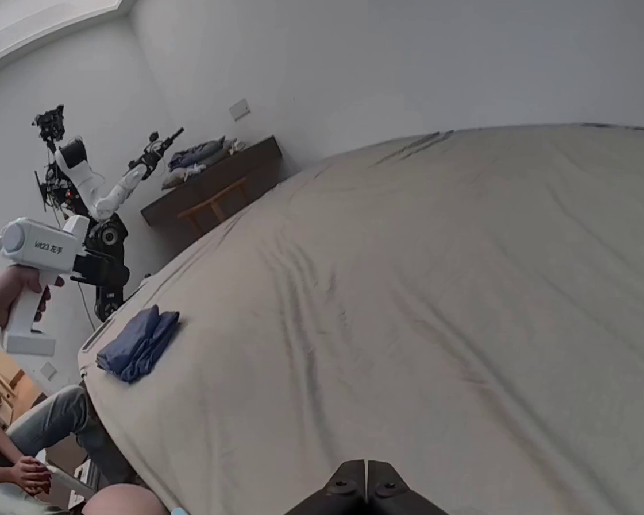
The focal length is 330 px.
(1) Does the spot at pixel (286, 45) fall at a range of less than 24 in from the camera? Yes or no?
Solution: no
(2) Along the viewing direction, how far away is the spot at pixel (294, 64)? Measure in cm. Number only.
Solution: 151.4
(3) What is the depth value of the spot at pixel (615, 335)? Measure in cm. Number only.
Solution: 21.4
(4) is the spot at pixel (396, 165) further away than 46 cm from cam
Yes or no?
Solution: yes
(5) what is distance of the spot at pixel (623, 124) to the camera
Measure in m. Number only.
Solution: 0.791
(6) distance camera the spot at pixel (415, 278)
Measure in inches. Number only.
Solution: 17.0
